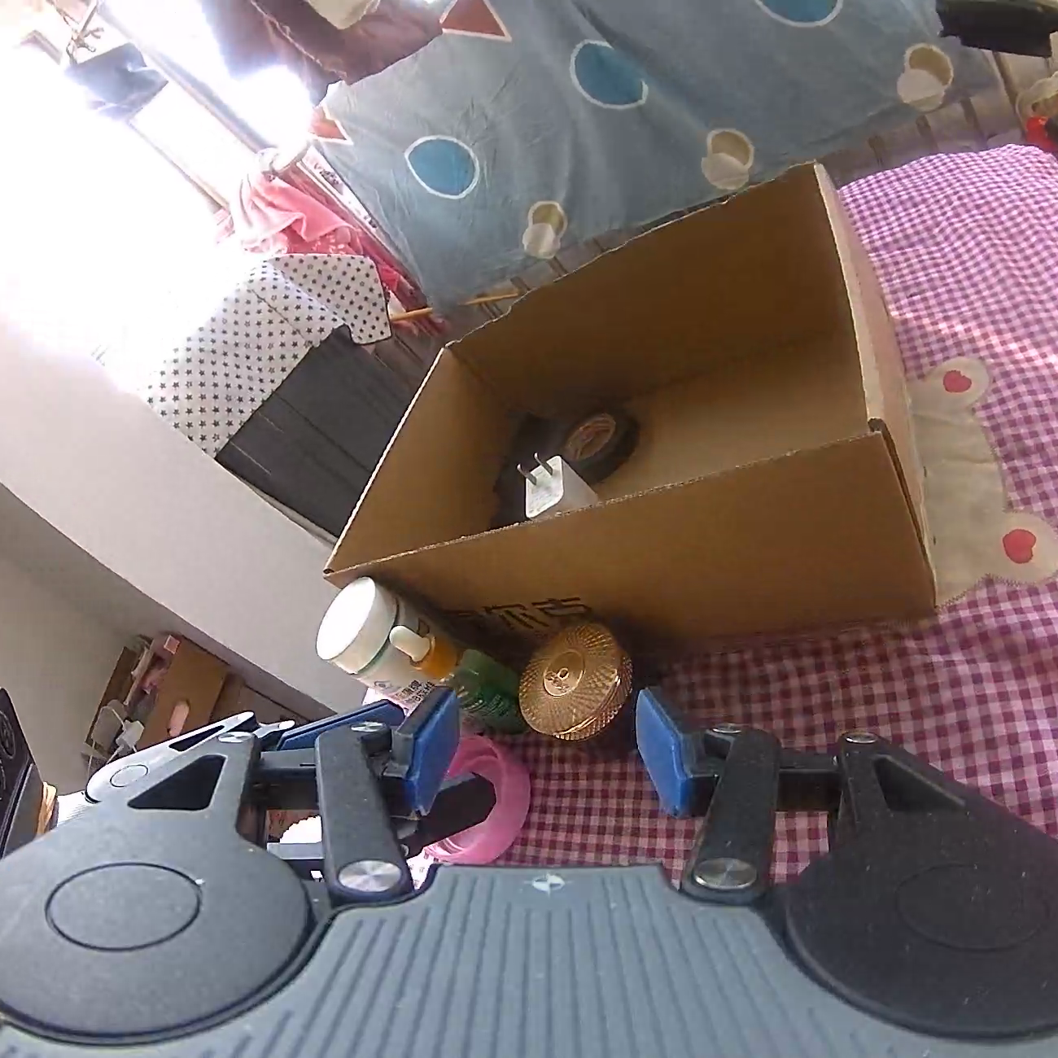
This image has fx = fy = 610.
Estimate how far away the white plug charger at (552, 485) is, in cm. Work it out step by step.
Actual size ~ 3.5 cm
Endpoints: (524, 492), (582, 478)
Size in the image = sqrt((582 - 524)**2 + (492 - 478)**2) = 60 px
Distance from the camera = focal length * actual size / size in the image = 610 * 3.5 / 60 = 35.6 cm
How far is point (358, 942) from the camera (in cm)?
4.7
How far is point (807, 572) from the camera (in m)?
0.20
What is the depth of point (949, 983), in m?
0.04
